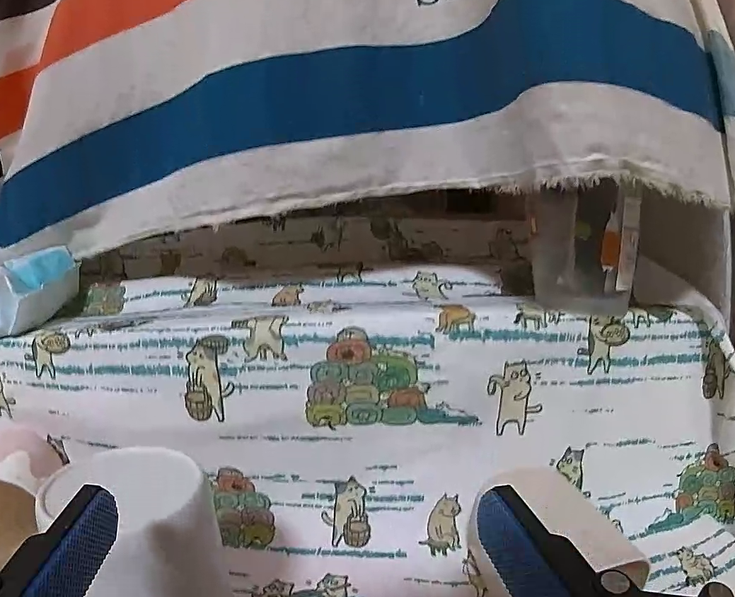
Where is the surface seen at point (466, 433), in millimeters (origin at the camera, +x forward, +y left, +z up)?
(269, -67, -86)

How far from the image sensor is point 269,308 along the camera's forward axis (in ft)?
1.00

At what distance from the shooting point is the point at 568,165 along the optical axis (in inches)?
7.86

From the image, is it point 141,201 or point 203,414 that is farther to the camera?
point 141,201

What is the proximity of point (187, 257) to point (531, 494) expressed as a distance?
364 mm

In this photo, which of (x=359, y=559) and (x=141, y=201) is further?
(x=141, y=201)

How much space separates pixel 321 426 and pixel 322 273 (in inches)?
5.53

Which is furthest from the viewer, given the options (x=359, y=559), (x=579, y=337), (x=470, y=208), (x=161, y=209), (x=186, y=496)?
(x=470, y=208)

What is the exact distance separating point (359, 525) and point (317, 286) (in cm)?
18.4

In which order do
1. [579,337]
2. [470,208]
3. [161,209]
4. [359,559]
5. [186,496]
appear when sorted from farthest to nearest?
[470,208]
[161,209]
[579,337]
[359,559]
[186,496]

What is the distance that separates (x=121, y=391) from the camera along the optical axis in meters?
0.26

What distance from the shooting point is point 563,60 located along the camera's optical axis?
7.48 inches

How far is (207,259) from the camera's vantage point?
1.327 ft

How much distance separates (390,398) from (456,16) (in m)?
0.27

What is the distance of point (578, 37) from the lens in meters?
0.18

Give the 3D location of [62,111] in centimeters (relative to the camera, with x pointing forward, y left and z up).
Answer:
(27.6, 24.4, 17.2)

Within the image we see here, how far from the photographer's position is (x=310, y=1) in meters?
0.26

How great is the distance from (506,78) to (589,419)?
22.8 centimetres

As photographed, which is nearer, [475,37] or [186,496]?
[186,496]

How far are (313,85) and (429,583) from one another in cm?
32.8

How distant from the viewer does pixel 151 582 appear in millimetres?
114

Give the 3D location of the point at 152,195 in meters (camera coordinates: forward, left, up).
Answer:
(0.306, 0.165, 0.086)

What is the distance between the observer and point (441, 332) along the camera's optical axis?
261 mm
